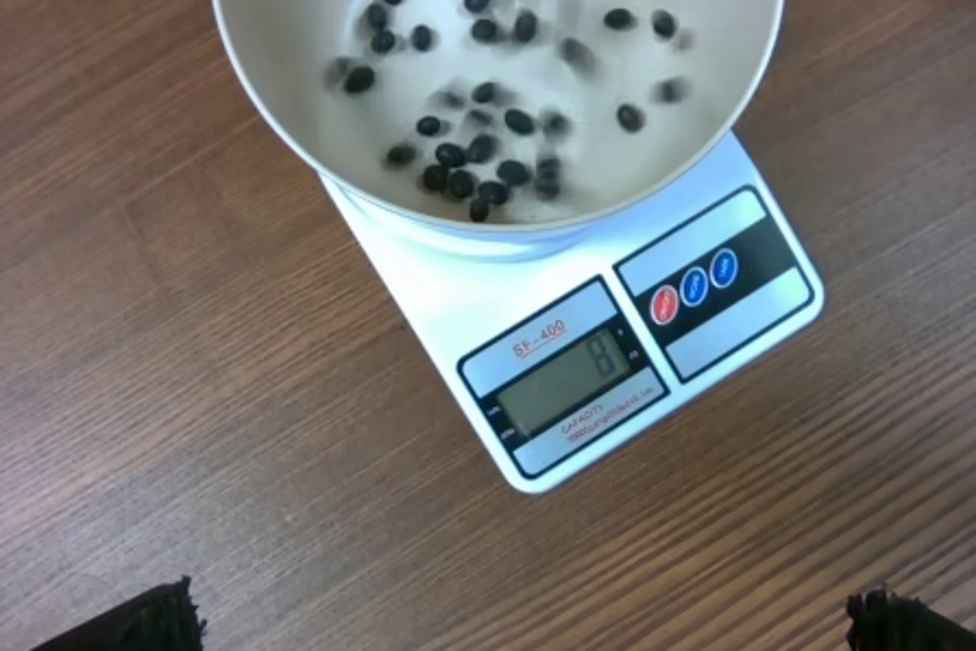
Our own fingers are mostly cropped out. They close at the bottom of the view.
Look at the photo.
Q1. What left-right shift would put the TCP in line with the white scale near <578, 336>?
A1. Approximately 1.4 centimetres to the right.

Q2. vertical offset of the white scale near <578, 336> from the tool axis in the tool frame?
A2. It's 3.6 centimetres down in the gripper's frame.

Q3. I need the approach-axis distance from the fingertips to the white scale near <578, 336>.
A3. Approx. 18.8 centimetres.

